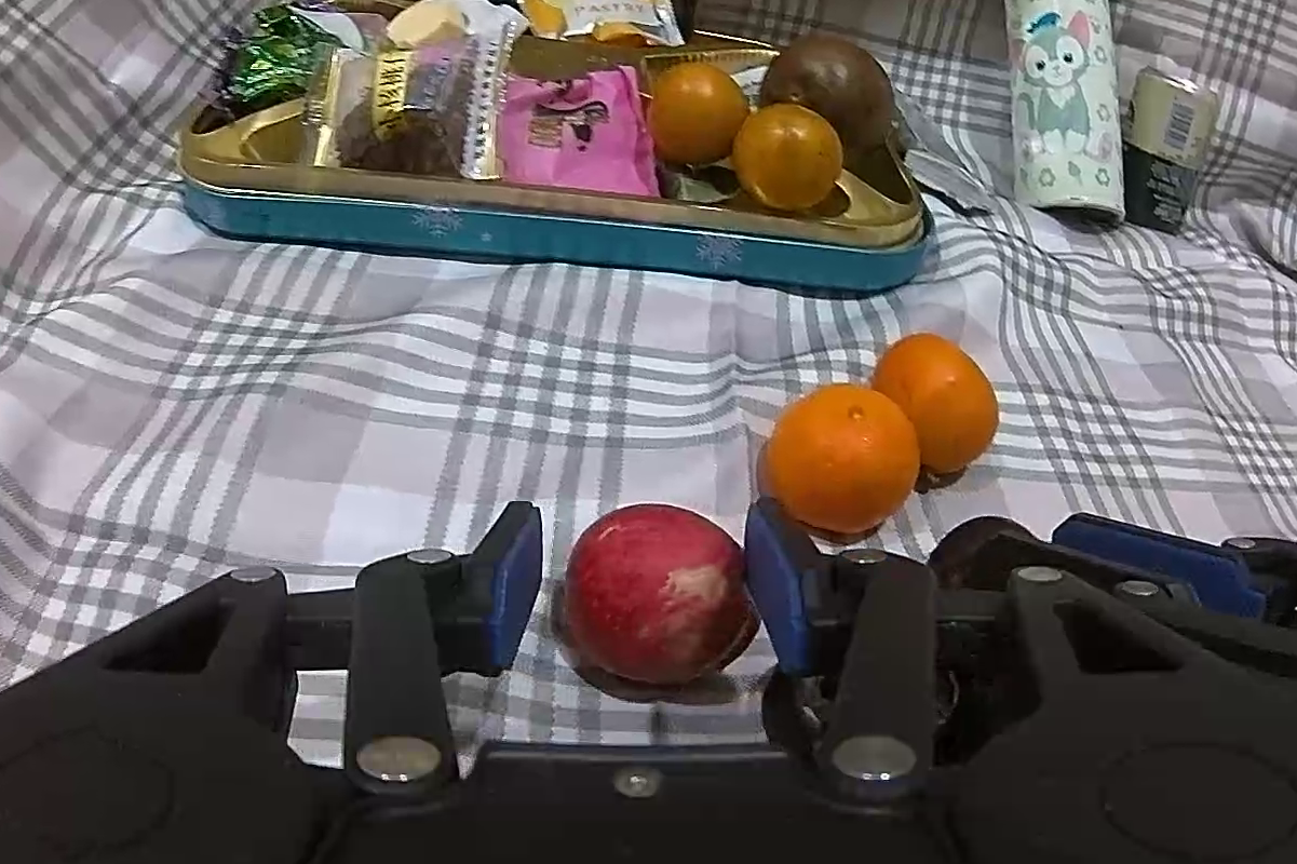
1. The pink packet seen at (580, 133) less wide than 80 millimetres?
Yes.
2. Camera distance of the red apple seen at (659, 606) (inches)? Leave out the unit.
5.8
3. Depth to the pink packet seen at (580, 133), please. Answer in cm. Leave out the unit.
29.5
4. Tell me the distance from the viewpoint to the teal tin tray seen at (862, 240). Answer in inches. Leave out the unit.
11.3
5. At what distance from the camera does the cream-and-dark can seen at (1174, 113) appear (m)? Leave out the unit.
0.377
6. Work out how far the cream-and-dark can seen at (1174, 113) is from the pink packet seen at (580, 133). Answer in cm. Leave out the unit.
34.3
